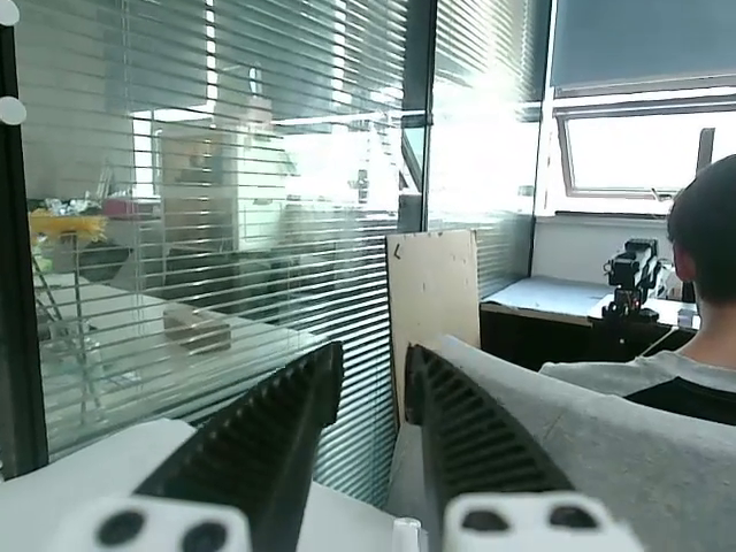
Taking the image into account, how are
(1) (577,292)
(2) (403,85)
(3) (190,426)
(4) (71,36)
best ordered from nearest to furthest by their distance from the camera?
(4) (71,36) → (3) (190,426) → (2) (403,85) → (1) (577,292)

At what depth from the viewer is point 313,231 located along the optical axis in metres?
1.030

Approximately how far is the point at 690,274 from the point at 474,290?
89.0 centimetres

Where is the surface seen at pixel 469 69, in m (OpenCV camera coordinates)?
(0.247, -0.573, 1.441)

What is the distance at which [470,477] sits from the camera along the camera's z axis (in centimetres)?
8.4

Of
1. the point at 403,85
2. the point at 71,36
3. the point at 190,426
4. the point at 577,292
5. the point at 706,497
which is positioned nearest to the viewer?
the point at 706,497

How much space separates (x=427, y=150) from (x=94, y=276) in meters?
0.866

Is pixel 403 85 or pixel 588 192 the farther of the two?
pixel 588 192

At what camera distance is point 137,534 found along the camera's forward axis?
0.069 m

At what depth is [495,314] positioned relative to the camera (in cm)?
152.8

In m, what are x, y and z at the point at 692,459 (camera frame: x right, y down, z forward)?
(0.231, 0.135, 0.384)

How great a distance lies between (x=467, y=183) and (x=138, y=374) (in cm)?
105.6

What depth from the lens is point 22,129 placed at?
0.582 metres

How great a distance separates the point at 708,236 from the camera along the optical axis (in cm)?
53.8

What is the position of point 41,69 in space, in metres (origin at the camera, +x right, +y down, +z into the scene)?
(-0.393, -0.240, 0.600)

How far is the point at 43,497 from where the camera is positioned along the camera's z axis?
583 mm

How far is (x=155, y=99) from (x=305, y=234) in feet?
1.212

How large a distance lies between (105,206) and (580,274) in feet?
5.457

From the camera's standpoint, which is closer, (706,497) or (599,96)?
(706,497)

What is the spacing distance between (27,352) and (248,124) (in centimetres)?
46.9

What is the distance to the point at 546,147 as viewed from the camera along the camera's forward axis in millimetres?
1949

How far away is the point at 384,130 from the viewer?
3.836 ft

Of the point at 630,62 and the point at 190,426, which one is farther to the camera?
the point at 630,62
